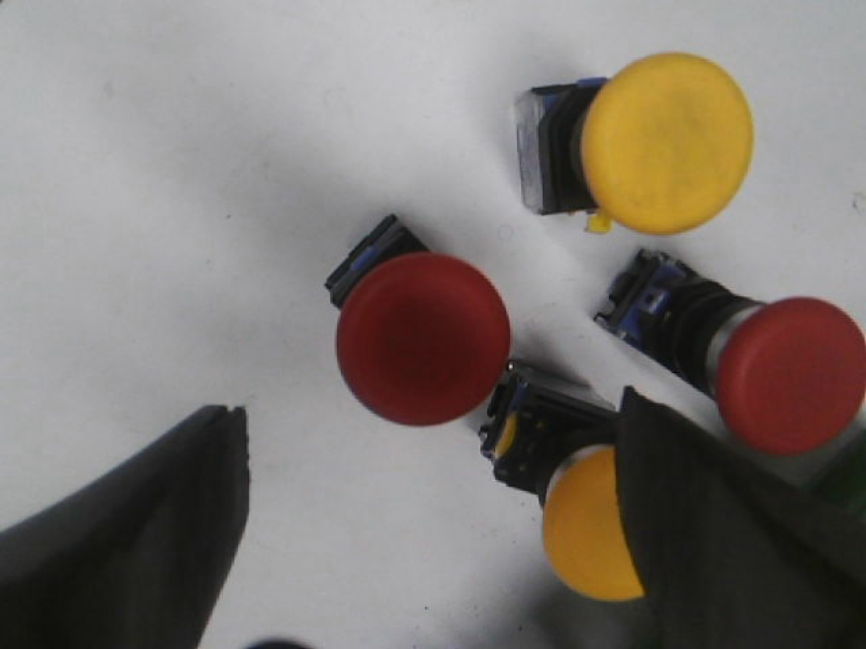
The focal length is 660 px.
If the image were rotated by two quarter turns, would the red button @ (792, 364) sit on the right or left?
Left.
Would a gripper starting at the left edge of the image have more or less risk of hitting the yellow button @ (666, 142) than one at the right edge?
Less.
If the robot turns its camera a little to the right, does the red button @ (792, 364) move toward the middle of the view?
Yes.
